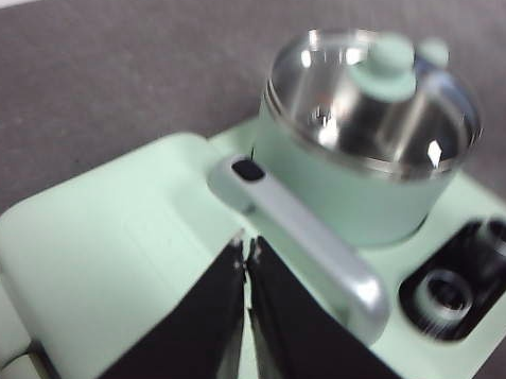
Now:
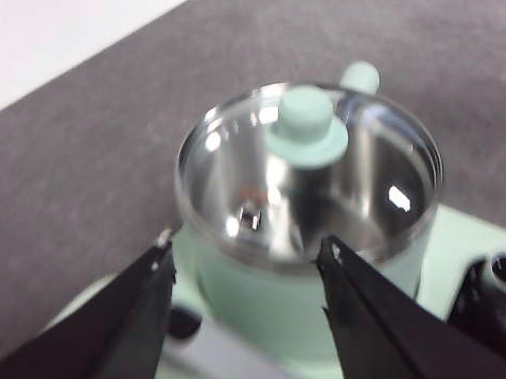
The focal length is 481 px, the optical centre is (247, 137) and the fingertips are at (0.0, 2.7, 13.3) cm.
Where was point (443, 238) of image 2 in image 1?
[456, 196]
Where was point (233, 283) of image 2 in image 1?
[292, 161]
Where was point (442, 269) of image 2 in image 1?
[447, 216]
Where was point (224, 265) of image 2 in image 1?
[290, 144]
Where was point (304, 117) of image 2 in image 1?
[391, 57]
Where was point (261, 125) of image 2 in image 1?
[345, 60]
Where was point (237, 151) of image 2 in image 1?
[318, 72]
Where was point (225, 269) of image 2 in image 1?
[289, 147]
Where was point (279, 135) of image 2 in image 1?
[362, 66]
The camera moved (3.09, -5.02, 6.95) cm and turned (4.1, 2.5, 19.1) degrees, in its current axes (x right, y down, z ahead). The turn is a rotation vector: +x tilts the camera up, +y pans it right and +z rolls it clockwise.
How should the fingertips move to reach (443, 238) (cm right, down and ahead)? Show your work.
Match in image 1: (456, 196)
Lens distortion: small
Without the rotation = (456, 196) rotated by (-4.1, -2.5, -19.1) degrees = (446, 162)
Disparity in y = 162 - 238 = -76 px
Pixels from centre = 162 - 137 = 25 px
Depth = (focal length * move down - pixels from centre * move ahead) / disparity = (481 * (-5.02) - 25 * 6.95) / (-76) = (-2414.62 - 173.75) / (-76) = -2588.37 / (-76) = 34.1 cm
Right of the camera = (x - centre x) * depth / focal length = (443 - 247) * 34.1 / 481 = 13.9 cm
Down from the camera = (y - centre y) * depth / focal length = (238 - 137) * 34.1 / 481 = 7.2 cm
From the fingertips = (right, down, depth) - fingertips = (13.9, 7.2, 34.1) - (0.0, 2.7, 13.3) = (13.9, 4.5, 20.8) cm
Between the fingers? no
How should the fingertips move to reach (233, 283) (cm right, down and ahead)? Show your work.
Match in image 1: (292, 161)
Lens distortion: small
Without the rotation = (292, 161) rotated by (-4.1, -2.5, -19.1) degrees = (283, 182)
Disparity in y = 182 - 283 = -101 px
Pixels from centre = 182 - 137 = 45 px
Depth = (focal length * move down - pixels from centre * move ahead) / disparity = (481 * (-5.02) - 45 * 6.95) / (-101) = (-2414.62 - 312.75) / (-101) = -2727.37 / (-101) = 27.0 cm
Right of the camera = (x - centre x) * depth / focal length = (233 - 247) * 27.0 / 481 = -0.8 cm
Down from the camera = (y - centre y) * depth / focal length = (283 - 137) * 27.0 / 481 = 8.2 cm
From the fingertips = (right, down, depth) - fingertips = (-0.8, 8.2, 27.0) - (0.0, 2.7, 13.3) = (-0.8, 5.5, 13.7) cm
Between the fingers? no
